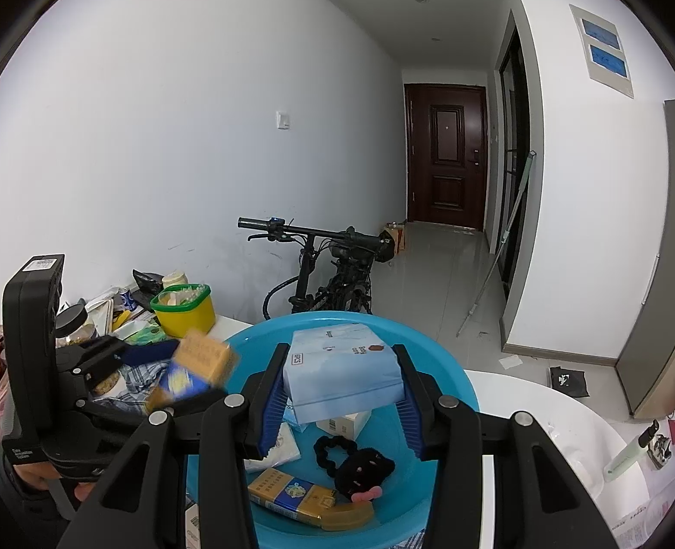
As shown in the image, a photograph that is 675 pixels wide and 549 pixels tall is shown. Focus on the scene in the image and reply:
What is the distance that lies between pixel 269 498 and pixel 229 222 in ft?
3.276

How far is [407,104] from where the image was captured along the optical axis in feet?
10.763

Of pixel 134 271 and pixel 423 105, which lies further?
pixel 423 105

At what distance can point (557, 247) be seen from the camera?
3.277 ft

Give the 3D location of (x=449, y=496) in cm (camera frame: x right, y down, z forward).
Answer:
(2.6, 5.1, 4.1)

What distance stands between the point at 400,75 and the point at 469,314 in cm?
342.7

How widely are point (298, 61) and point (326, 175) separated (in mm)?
786

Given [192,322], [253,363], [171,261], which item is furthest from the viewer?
[171,261]

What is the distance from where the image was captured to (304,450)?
0.283m

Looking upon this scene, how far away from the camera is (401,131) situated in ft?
10.656

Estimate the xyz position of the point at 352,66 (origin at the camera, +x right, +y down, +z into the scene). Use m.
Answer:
(0.125, -1.716, 1.688)

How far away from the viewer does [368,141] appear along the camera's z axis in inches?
87.32

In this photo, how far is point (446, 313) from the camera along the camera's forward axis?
1.861m

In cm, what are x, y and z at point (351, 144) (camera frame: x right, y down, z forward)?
(10.6, -102.2, 191.1)

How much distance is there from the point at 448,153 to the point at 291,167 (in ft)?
9.877

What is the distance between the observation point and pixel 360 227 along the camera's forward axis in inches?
92.20

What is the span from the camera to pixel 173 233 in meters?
0.770

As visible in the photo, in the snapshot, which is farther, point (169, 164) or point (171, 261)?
point (171, 261)

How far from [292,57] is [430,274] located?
214.2cm

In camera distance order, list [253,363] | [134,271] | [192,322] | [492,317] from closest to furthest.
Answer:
[253,363]
[192,322]
[134,271]
[492,317]

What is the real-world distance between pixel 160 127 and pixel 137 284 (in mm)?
505

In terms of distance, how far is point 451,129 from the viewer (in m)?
3.162

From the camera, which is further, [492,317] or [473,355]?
[492,317]
